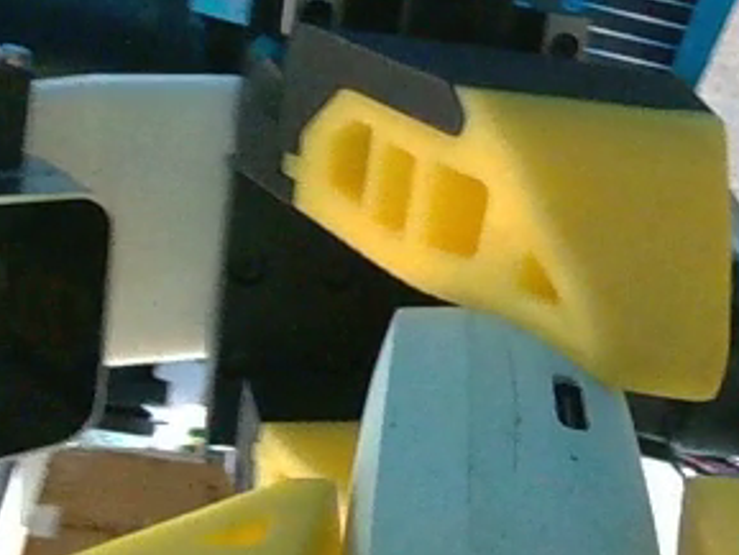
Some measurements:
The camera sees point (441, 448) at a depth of nine centimetres.
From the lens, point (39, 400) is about sixteen centimetres away.
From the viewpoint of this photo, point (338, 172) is thirteen centimetres away.
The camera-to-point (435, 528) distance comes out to nine centimetres.
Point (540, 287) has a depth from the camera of ten centimetres.
